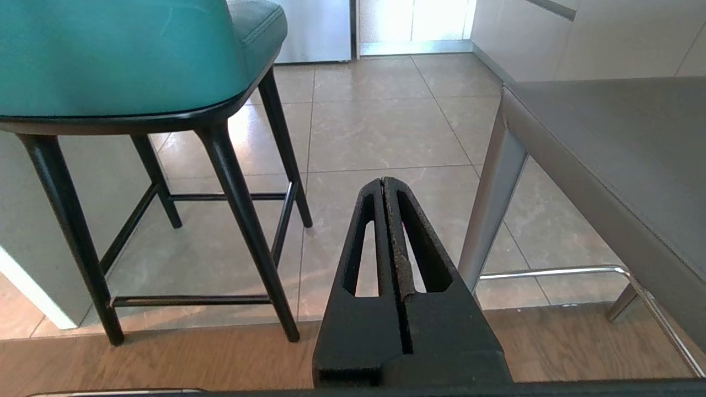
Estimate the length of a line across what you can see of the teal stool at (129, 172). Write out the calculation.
True size ≈ 51.9 cm
Endpoints: (36, 172), (299, 172)
Size in the image = 299 - 36 = 263 px
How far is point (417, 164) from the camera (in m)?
1.349
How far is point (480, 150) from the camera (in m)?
1.426
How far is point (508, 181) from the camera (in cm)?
51.0
